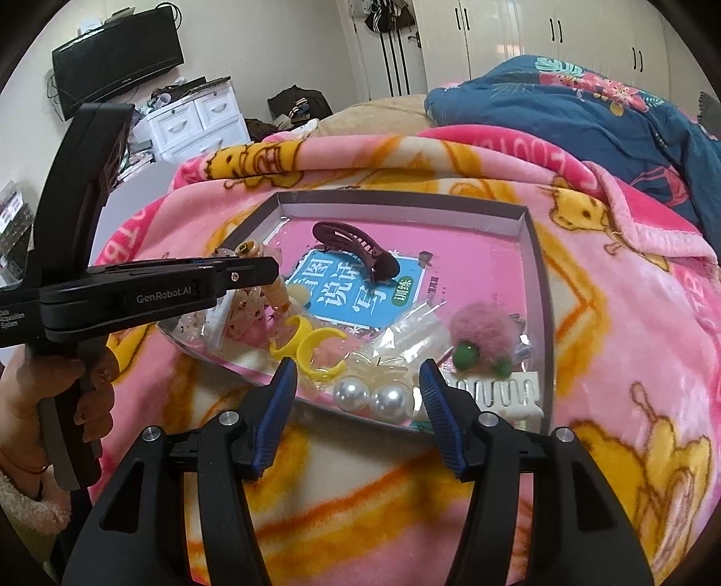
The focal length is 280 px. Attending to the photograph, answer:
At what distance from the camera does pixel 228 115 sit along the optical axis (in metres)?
1.16

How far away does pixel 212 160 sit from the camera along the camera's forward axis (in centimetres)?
43.0

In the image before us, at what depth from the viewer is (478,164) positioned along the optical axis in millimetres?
328

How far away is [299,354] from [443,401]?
0.10 m

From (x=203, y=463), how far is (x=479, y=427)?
0.264 ft

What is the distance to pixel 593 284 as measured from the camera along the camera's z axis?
0.19 meters

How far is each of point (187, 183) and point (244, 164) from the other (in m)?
0.15

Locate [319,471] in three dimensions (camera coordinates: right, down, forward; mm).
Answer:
(-23, 105, 142)

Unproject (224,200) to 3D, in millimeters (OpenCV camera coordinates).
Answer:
(-232, -165, 418)

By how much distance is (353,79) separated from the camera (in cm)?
253.2

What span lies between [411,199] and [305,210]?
0.14 meters

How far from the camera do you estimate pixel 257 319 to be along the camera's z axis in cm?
22.3

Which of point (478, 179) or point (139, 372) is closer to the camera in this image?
point (139, 372)

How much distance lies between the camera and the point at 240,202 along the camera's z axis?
42.3cm

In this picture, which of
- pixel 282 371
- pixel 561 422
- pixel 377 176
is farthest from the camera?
pixel 377 176

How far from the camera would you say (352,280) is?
0.807ft

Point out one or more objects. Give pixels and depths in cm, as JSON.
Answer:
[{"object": "pearl clip", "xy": [373, 398], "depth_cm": 13.6}]

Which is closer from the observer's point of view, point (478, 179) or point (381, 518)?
point (381, 518)
